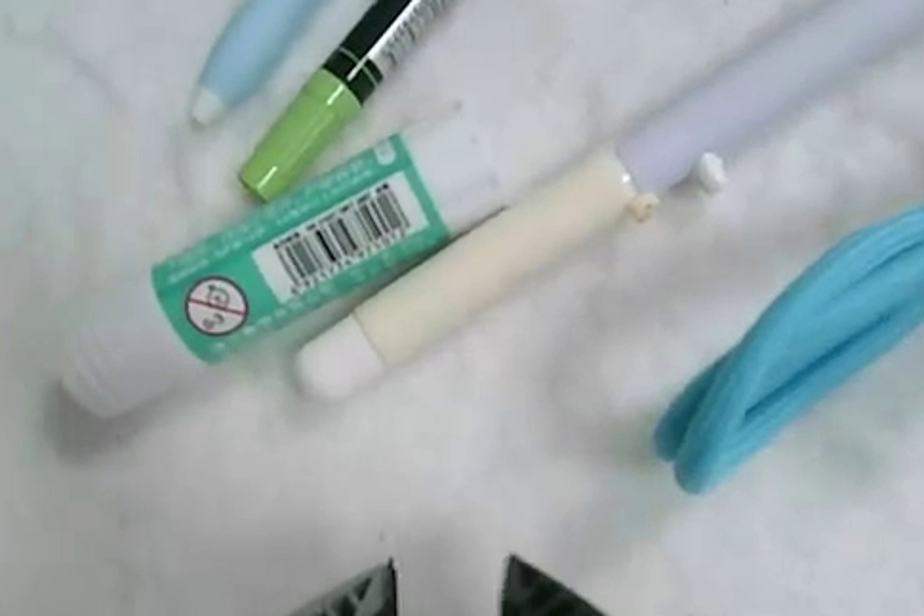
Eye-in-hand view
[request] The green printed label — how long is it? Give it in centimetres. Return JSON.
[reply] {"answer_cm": 4.8}
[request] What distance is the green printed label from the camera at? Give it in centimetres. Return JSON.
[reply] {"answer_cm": 14.1}
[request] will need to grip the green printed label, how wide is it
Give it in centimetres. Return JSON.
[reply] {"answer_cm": 1.8}
